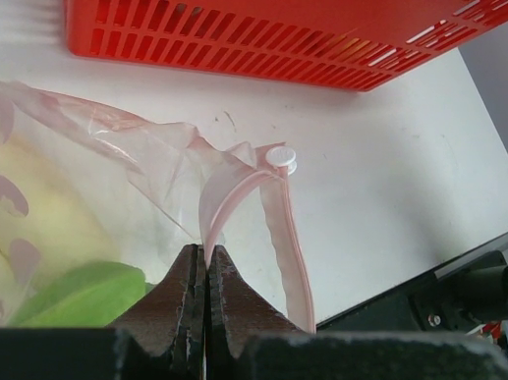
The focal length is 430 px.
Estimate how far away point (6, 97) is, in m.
0.324
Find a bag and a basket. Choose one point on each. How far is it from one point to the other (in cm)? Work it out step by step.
Bag: at (15, 202), depth ≈ 28.5 cm
Basket: at (321, 24), depth ≈ 38.6 cm
Offset across the image ≈ 28.0 cm
Depth offset = 38.6 - 28.5 = 10.1 cm
Total distance = √(offset across the image² + depth offset²) = √(28.0² + 10.1²) = 29.8 cm
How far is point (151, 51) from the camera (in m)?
0.402
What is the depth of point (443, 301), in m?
0.512
